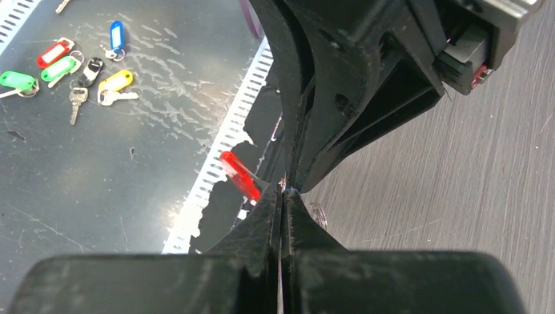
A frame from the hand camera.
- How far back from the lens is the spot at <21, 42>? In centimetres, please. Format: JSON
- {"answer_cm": 50}
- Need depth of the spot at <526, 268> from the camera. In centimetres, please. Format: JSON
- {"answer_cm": 42}
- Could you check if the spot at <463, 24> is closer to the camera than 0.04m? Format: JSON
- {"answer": false}
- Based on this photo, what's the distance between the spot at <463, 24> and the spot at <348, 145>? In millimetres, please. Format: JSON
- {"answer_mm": 73}
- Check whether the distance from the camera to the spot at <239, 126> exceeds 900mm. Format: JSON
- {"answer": false}
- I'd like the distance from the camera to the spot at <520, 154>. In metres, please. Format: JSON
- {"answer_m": 0.46}
